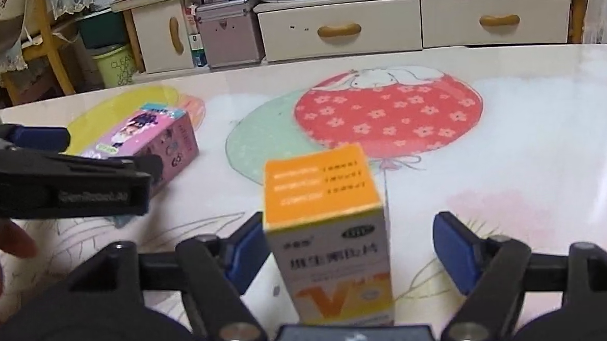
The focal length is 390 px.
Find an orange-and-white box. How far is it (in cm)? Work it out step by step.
Position in the image: (329, 233)
Endpoints: (271, 250), (388, 231)
Span in pixels = √((388 − 271)² + (250 − 231)²) = 119 px
Physical span ≈ 3.2 cm
Distance from the camera = focal length × physical span / span in pixels = 390 × 3.2 / 119 = 10.5 cm
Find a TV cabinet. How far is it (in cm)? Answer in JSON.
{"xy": [347, 25], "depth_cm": 114.6}
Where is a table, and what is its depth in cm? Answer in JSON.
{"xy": [566, 155], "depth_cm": 20.2}
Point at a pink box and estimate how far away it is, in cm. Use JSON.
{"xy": [150, 139], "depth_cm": 20.3}
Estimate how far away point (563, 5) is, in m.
1.076
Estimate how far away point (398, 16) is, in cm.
114.0
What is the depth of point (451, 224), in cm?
11.6
